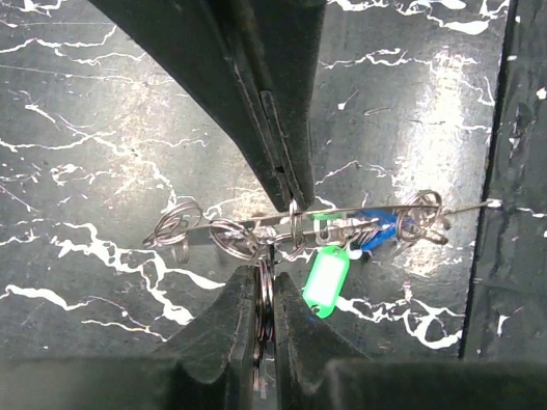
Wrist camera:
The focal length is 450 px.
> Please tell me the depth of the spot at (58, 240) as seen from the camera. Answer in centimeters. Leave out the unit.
31.9
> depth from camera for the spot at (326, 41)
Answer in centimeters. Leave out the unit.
31.1
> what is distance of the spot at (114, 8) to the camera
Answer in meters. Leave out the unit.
0.077
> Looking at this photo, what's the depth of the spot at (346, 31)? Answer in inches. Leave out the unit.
12.2
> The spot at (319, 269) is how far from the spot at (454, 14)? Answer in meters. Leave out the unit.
0.191
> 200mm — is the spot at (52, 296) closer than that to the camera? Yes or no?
no
